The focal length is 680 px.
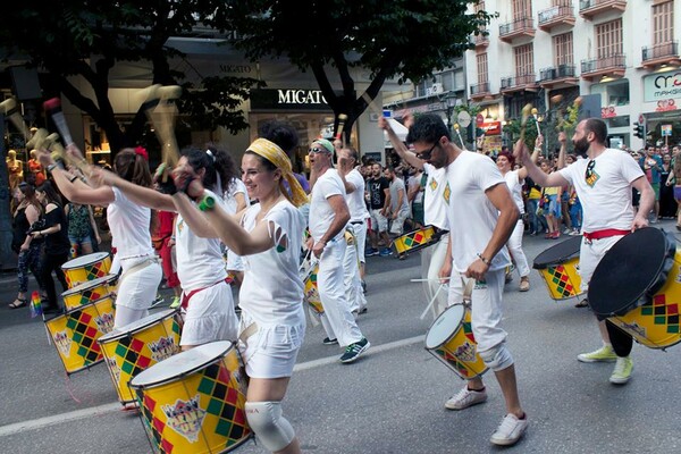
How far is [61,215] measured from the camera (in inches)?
367

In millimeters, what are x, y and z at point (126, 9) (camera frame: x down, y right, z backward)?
(-3479, -3425, -10922)

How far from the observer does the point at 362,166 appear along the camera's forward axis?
15.7 m

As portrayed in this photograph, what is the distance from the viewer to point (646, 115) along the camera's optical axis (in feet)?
128

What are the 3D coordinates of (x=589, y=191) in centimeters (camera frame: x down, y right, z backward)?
(-27, 189, -516)

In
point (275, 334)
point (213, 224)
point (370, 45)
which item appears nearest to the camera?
point (213, 224)

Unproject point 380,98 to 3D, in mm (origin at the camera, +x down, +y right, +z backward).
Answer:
(-4045, 1265, -21422)

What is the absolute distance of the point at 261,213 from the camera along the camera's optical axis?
3229mm

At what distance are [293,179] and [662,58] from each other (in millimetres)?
39469

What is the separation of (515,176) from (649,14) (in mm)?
35769

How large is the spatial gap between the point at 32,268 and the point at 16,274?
367 cm

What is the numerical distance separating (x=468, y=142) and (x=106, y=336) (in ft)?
80.7

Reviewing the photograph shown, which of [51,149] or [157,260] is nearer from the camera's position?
[51,149]

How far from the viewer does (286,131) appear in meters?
4.74

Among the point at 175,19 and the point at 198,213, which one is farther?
the point at 175,19

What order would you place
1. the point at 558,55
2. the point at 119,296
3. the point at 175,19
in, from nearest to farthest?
1. the point at 119,296
2. the point at 175,19
3. the point at 558,55

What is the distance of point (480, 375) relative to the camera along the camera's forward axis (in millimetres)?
4387

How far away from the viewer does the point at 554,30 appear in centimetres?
4453

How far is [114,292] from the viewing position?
5.52 meters

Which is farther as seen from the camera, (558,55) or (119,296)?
(558,55)

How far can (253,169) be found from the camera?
3191 mm

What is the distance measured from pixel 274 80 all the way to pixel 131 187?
16.8m

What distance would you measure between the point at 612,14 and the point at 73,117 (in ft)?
114
